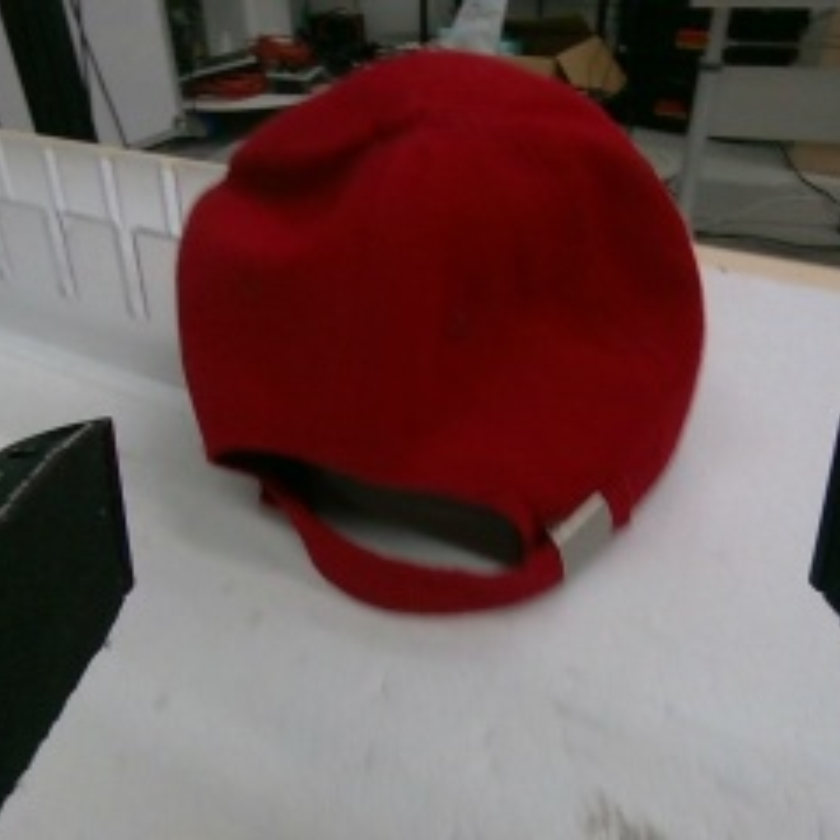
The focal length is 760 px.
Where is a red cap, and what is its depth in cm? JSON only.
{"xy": [442, 299], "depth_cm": 19.5}
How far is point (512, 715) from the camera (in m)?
0.18
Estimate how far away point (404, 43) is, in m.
3.15
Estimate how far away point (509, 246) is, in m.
0.20
